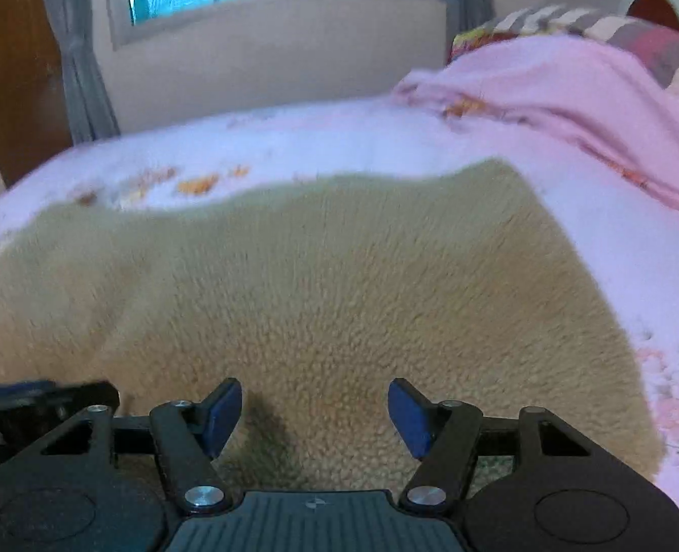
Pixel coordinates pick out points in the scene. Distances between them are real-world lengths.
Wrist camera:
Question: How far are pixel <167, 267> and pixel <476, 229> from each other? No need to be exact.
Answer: Somewhere around 20 cm.

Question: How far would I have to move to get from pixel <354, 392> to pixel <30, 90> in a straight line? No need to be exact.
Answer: It's about 233 cm.

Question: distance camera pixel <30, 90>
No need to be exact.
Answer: 137 cm from the camera.

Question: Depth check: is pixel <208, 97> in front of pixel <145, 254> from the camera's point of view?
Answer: No

